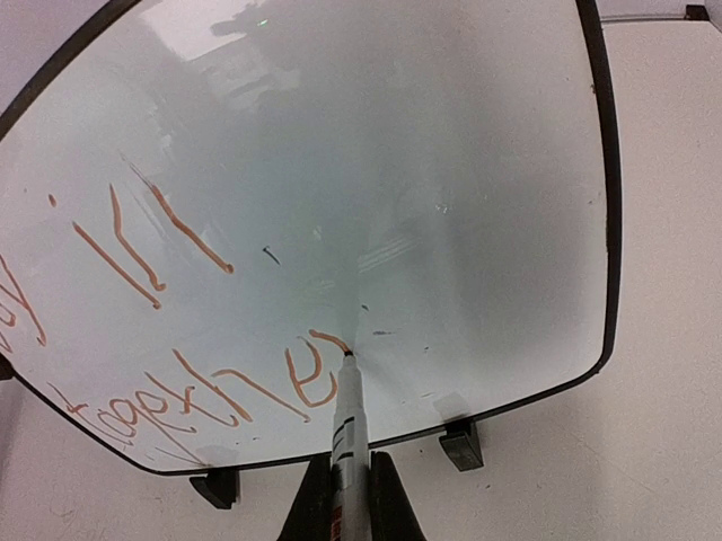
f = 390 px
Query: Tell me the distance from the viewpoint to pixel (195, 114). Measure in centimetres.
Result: 8.9 cm
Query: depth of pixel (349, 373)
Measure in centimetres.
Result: 13.1 cm
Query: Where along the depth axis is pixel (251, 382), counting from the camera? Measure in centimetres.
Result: 15.6 cm
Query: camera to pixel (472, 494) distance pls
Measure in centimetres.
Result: 17.3 cm
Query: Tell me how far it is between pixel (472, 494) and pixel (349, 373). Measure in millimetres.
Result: 111 mm
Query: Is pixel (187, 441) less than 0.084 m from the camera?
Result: no
